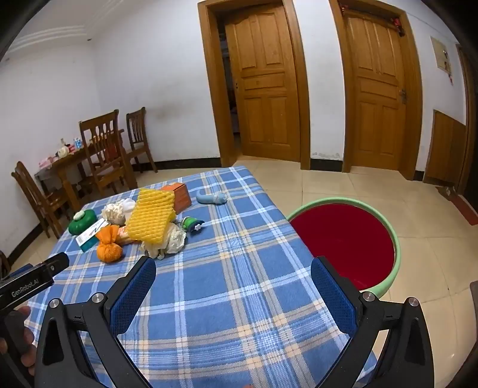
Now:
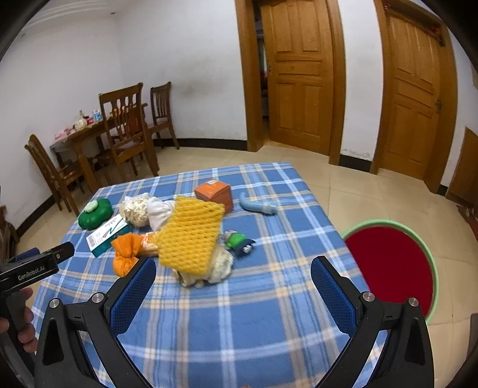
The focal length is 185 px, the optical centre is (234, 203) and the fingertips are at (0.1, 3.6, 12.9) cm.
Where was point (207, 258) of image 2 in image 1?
[162, 230]
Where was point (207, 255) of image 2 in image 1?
[162, 227]
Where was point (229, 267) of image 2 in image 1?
[183, 241]
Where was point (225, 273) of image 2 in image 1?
[179, 245]
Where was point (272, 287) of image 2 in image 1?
[217, 253]
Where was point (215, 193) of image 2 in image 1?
[173, 190]
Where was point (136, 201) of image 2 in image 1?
[115, 204]
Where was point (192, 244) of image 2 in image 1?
[151, 220]
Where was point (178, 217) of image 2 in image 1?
[141, 202]
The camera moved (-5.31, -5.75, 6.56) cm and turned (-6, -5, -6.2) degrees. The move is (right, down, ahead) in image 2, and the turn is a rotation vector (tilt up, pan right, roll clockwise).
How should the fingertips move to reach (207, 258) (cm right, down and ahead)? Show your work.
In image 1: (162, 230)
Lens distortion: small
Without the rotation = (162, 230) rotated by (6, 5, 6.2) degrees = (179, 203)
Disparity in y = 203 - 258 = -55 px
Pixels from centre = 203 - 203 = 0 px
Depth = (focal length * move down - pixels from centre * move ahead) / disparity = (185 * (-5.75) - 0 * 6.56) / (-55) = (-1063.75 - 0) / (-55) = -1063.75 / (-55) = 19.3 cm
Right of the camera ~ -3.0 cm
Down from the camera ~ 6.0 cm
Offset = (right, down, depth) - fingertips = (-3.0, 6.0, 19.3) - (0.1, 3.6, 12.9) = (-3.1, 2.4, 6.4) cm
Between the fingers? no
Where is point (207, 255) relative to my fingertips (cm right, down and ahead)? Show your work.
In image 1: (162, 227)
Lens distortion: small
Without the rotation = (162, 227) rotated by (6, 5, 6.2) degrees = (179, 200)
Disparity in y = 200 - 255 = -55 px
Pixels from centre = 200 - 203 = -3 px
Depth = (focal length * move down - pixels from centre * move ahead) / disparity = (185 * (-5.75) - (-3) * 6.56) / (-55) = (-1063.75 - (-19.68)) / (-55) = -1044.07 / (-55) = 19.0 cm
Right of the camera ~ -2.9 cm
Down from the camera ~ 5.4 cm
Offset = (right, down, depth) - fingertips = (-2.9, 5.4, 19.0) - (0.1, 3.6, 12.9) = (-3.0, 1.8, 6.1) cm
Between the fingers? no
